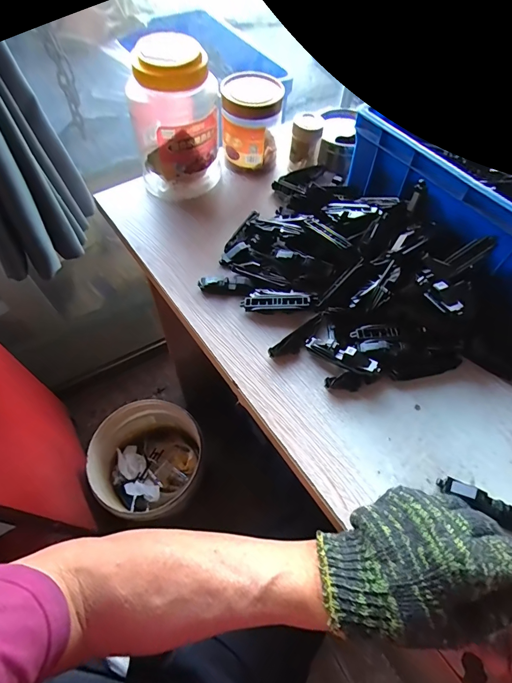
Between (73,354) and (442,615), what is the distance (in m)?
1.355

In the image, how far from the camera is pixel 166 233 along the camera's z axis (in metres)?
0.528

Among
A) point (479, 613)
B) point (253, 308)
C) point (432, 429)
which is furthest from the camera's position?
point (253, 308)

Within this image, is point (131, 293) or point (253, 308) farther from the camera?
point (131, 293)

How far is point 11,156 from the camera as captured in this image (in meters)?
0.501

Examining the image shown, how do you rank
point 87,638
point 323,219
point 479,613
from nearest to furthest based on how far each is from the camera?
point 479,613
point 87,638
point 323,219

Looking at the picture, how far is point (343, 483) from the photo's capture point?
34.7 centimetres

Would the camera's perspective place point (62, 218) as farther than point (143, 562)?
Yes

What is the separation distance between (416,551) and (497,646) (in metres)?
0.096

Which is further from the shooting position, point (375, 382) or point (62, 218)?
point (62, 218)

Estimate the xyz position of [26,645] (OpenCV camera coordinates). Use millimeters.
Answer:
(-141, 187, 230)

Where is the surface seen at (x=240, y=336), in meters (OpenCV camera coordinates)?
(-0.018, -0.006, 0.432)

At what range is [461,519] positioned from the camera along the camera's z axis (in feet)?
0.879

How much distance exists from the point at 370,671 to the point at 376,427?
2.718 ft

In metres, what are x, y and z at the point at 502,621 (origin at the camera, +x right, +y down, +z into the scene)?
(0.164, 0.185, 0.248)

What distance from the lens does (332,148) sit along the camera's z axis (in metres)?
0.594

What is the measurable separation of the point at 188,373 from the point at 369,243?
0.671 m

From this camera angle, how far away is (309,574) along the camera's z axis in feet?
0.911

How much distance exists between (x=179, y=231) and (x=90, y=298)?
1014 mm

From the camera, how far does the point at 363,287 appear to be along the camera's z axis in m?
0.425

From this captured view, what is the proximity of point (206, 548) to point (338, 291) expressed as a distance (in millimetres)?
288

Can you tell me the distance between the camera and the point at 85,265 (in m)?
1.255

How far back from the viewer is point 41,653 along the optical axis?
237 millimetres
